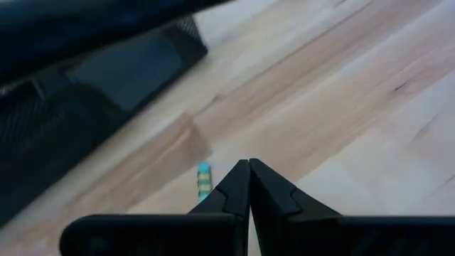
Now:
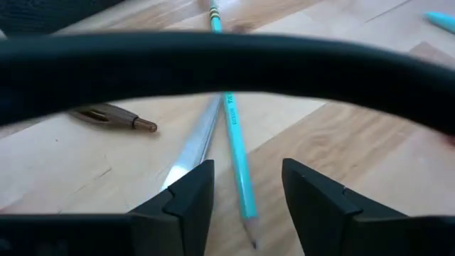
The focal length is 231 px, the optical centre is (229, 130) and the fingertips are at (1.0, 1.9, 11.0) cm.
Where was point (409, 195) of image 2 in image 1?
out of view
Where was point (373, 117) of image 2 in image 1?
out of view
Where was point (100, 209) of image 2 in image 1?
out of view
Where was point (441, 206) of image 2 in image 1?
out of view
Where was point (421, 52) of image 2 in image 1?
out of view
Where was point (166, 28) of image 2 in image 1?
[141, 205]
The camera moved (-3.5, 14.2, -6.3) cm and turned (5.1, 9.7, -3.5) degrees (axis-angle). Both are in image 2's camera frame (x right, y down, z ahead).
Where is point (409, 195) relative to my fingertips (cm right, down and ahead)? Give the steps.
Match in image 1: out of view, so can't triangulate
Estimated depth ~ 12.0 cm
Right of the camera ~ 9.5 cm
Down from the camera ~ 3.4 cm
From the fingertips = (right, down, depth) - fingertips = (9.5, 3.4, 12.0) - (1.0, 1.9, 11.0) = (8.5, 1.5, 1.0) cm
Would closing now pinch that exact spot? no
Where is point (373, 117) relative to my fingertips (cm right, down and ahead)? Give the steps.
Match in image 1: out of view, so can't triangulate
Estimated depth ~ 14.7 cm
Right of the camera = (x - centre x) * depth / focal length = (373 - 229) * 14.7 / 231 = 9.2 cm
Down from the camera = (y - centre y) * depth / focal length = (117 - 130) * 14.7 / 231 = -0.8 cm
From the fingertips = (right, down, depth) - fingertips = (9.2, -0.8, 14.7) - (1.0, 1.9, 11.0) = (8.2, -2.7, 3.7) cm
Would closing now pinch that exact spot? no
